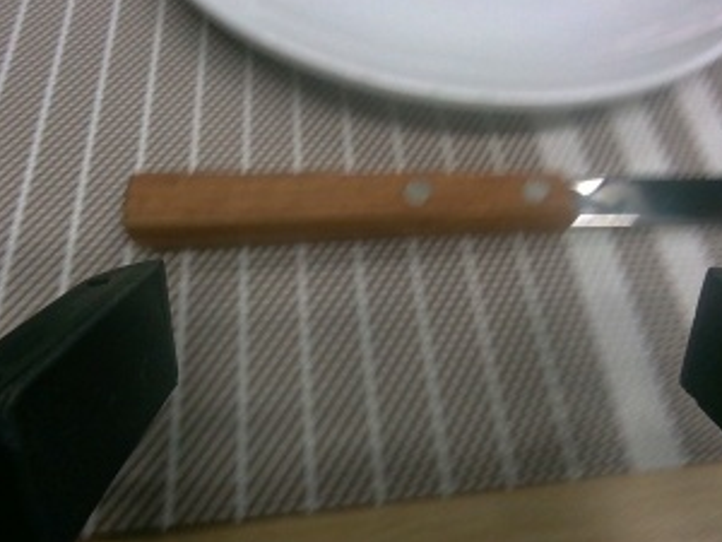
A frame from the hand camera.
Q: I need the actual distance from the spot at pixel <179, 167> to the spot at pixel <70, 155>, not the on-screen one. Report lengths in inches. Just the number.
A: 1.1
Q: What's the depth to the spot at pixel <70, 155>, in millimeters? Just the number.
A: 130
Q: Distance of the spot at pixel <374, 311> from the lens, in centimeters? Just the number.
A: 11.4
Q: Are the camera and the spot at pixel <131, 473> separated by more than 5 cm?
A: Yes
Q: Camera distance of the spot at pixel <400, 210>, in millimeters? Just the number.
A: 113
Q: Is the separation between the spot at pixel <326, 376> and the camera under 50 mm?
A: No
